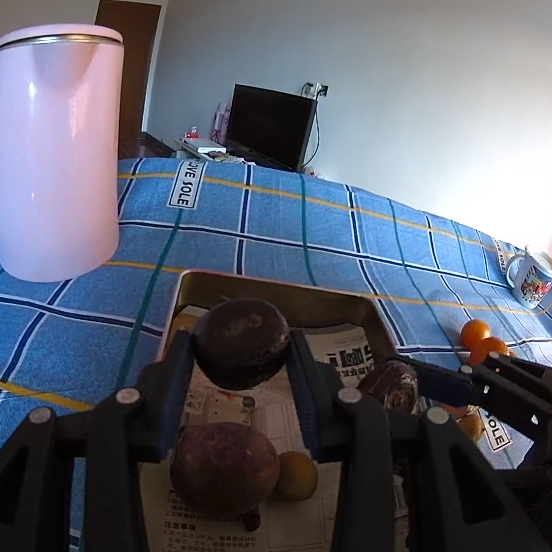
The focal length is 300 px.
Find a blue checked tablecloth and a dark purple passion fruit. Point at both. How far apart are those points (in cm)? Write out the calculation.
Blue checked tablecloth: at (2, 320), depth ≈ 17.7 cm
Dark purple passion fruit: at (243, 342), depth ≈ 10.5 cm
Difference in the image plane ≈ 18.6 cm
Depth difference = 17.7 − 10.5 = 7.2 cm
Total distance = √(difference in the image plane² + depth difference²) = √(18.6² + 7.2²) = 19.9 cm
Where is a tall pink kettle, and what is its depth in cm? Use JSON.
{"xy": [56, 153], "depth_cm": 18.7}
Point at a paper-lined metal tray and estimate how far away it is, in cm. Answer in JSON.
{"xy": [248, 282], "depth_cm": 21.7}
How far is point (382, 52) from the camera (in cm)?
114.0
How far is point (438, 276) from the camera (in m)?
0.381
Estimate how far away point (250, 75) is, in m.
1.997
